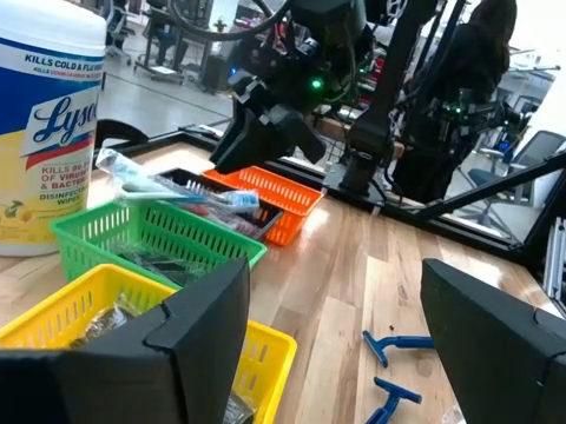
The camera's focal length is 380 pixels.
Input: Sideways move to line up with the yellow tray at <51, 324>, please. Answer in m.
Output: Left by 0.17 m.
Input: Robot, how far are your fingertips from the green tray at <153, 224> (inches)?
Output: ~13 in.
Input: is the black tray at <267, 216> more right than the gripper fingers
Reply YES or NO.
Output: NO.
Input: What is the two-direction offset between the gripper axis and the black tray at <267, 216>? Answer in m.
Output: Left by 0.06 m and down by 0.11 m.
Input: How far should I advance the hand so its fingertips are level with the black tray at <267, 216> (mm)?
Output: ~365 mm.
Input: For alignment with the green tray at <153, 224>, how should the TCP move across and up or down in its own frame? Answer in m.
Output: Left by 0.17 m and down by 0.09 m.
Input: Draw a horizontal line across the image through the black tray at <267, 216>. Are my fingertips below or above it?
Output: Below.
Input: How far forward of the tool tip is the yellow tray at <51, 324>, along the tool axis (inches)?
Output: ~4 in.
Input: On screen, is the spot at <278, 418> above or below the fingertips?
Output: Below.
